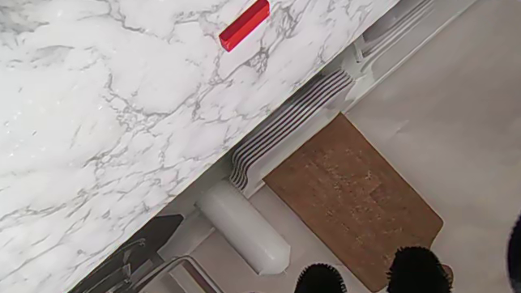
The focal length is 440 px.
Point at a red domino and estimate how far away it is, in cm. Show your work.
Location: (258, 11)
Edges: (222, 45), (268, 3)
Span in the image = √((268 - 222)² + (45 - 3)²) = 62 px
Real span ≈ 4.6 cm
Depth = focal length · real span / span in the image = 440 · 4.6 / 62 = 32.6 cm
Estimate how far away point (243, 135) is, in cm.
62.4
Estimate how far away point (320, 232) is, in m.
0.672
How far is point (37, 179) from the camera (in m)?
0.278
